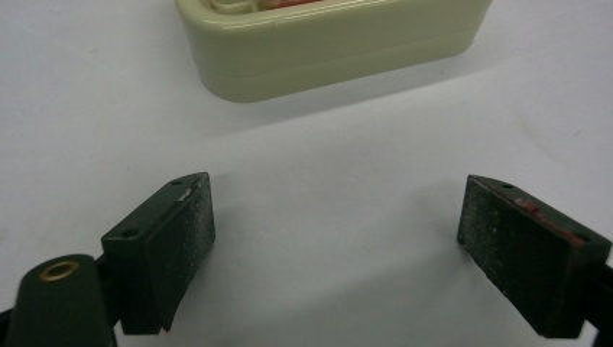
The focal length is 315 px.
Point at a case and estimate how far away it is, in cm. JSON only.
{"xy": [333, 44], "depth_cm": 10.9}
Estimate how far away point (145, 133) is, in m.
0.116
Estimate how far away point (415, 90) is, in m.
0.127
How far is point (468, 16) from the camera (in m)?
0.117
